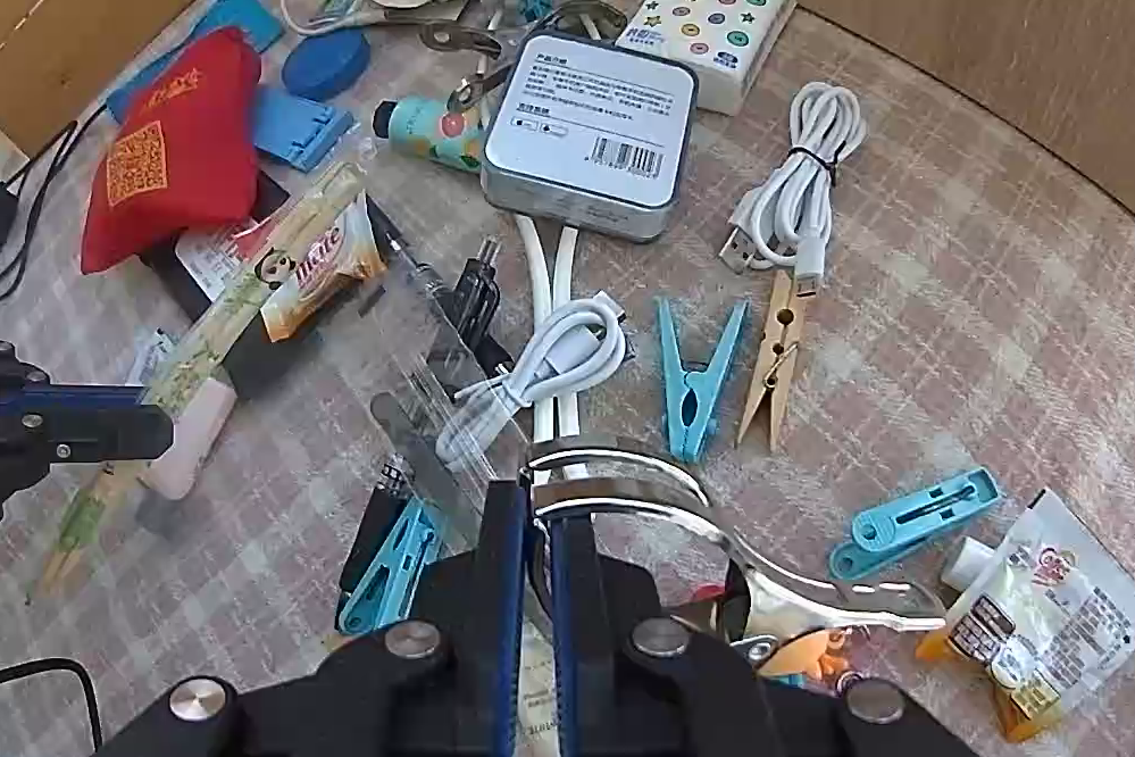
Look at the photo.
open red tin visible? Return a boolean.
False
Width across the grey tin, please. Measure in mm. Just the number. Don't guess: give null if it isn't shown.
69
